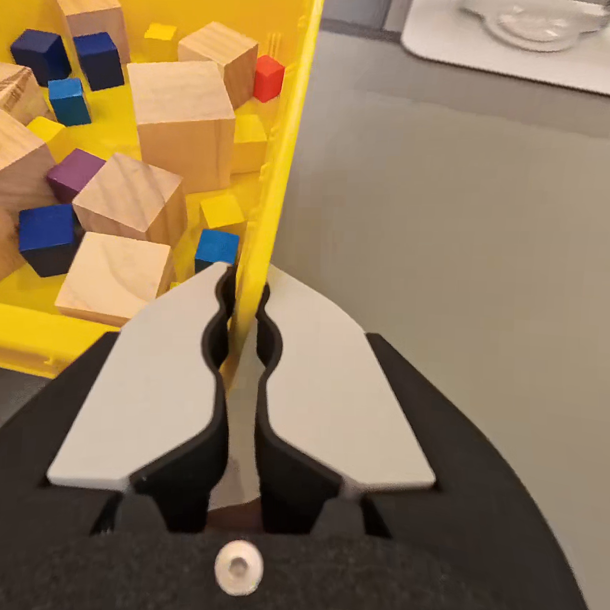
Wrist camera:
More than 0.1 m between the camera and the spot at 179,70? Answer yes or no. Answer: Yes.
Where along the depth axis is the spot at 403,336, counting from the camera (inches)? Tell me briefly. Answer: The spot at 403,336 sits 9.0 in from the camera.
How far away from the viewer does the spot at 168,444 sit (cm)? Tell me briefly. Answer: Measured from the camera, the spot at 168,444 is 6.6 cm away.
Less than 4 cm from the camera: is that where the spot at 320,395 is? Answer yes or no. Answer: No.
